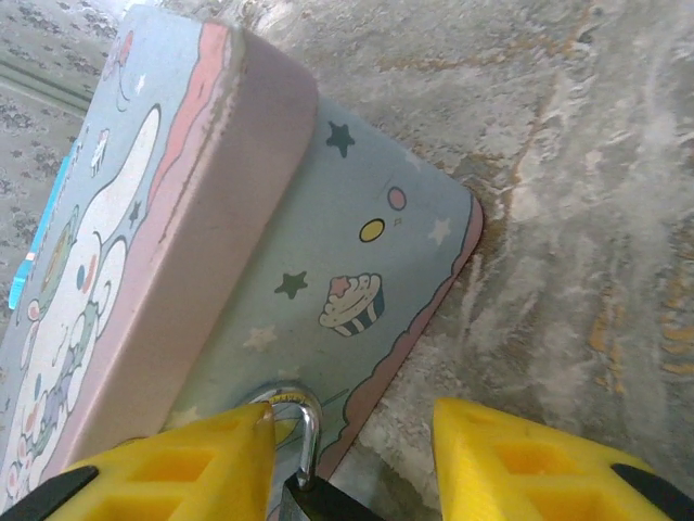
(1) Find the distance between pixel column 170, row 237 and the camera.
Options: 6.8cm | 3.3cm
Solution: 6.8cm
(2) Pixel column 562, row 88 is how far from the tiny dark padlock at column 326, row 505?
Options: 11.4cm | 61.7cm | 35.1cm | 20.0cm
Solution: 11.4cm
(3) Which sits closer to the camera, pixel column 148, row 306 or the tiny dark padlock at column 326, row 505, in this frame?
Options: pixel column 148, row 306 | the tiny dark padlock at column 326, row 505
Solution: pixel column 148, row 306
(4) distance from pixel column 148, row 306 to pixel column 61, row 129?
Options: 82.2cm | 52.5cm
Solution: 82.2cm
